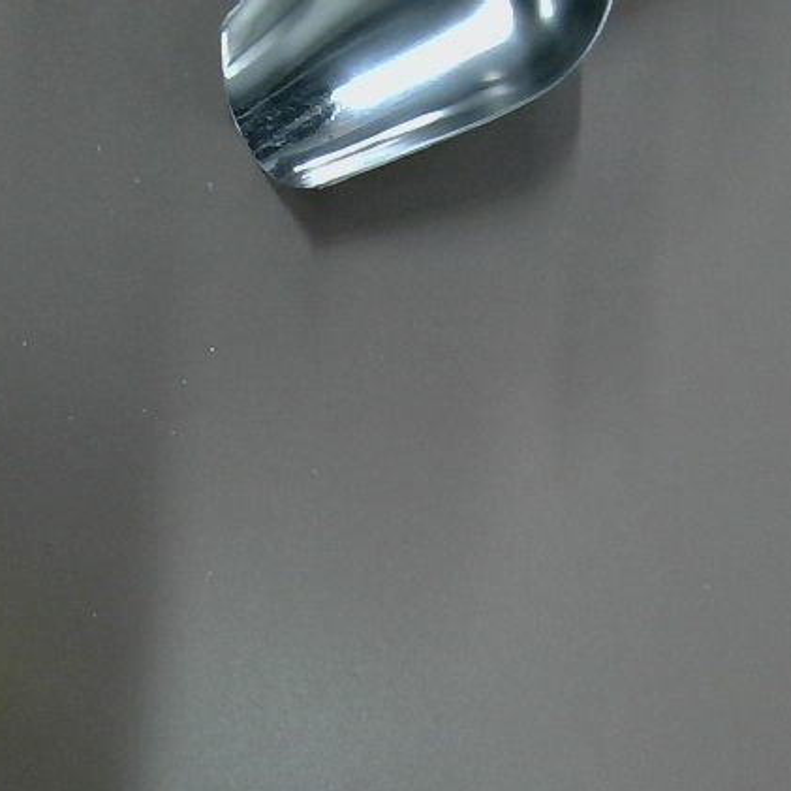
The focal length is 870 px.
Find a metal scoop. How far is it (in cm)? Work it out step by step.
Pixel: (342, 85)
Edges: (228, 93), (540, 93)
Apparent size = 540 - 228 = 312 px
True size ~ 11.4 cm
Depth = focal length * true size / apparent size = 870 * 11.4 / 312 = 31.8 cm
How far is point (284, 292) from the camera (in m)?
0.34
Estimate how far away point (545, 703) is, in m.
0.35
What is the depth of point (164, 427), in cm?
33.4
